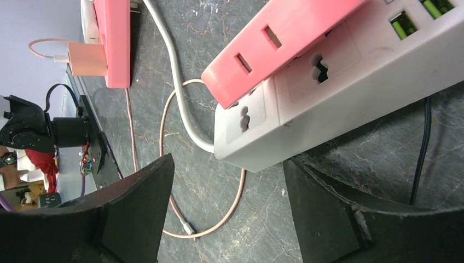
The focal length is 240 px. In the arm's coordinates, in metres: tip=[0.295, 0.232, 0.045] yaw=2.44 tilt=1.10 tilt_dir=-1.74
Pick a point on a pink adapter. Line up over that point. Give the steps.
Pink adapter: pixel (292, 23)
Where the gripper would land: (228, 158)
Gap right in the image ≈ 0.064 m
Gap up in the image ≈ 0.055 m
Image right, in the arm's axes = (cos(yaw), sin(yaw)) = (cos(2.44), sin(2.44)) = (-0.764, 0.645)
Image up, in the arm's axes = (-sin(yaw), cos(yaw)) = (-0.645, -0.764)
Move = gap right · image right + gap up · image up = 0.064 · (-0.764, 0.645) + 0.055 · (-0.645, -0.764) = (-0.084, -0.001) m
Goal = tip + move = (0.295, 0.232) + (-0.084, -0.001) = (0.211, 0.231) m
Length of the move = √((-0.084)² + (-0.001)²) = 0.084 m
Lined up before moving (within 0.02 m)? 0.084 ≥ 0.02, so no
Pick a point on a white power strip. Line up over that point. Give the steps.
White power strip: pixel (389, 70)
Where the gripper would land: (228, 158)
Gap right in the image ≈ 0.087 m
Gap up in the image ≈ 0.040 m
Image right, in the arm's axes = (cos(yaw), sin(yaw)) = (cos(2.44), sin(2.44)) = (-0.764, 0.645)
Image up, in the arm's axes = (-sin(yaw), cos(yaw)) = (-0.645, -0.764)
Move = gap right · image right + gap up · image up = 0.087 · (-0.764, 0.645) + 0.040 · (-0.645, -0.764) = (-0.092, 0.026) m
Goal = tip + move = (0.295, 0.232) + (-0.092, 0.026) = (0.203, 0.258) m
Length of the move = √((-0.092)² + 0.026²) = 0.096 m
Lined up before moving (within 0.02 m)? 0.096 ≥ 0.02, so no
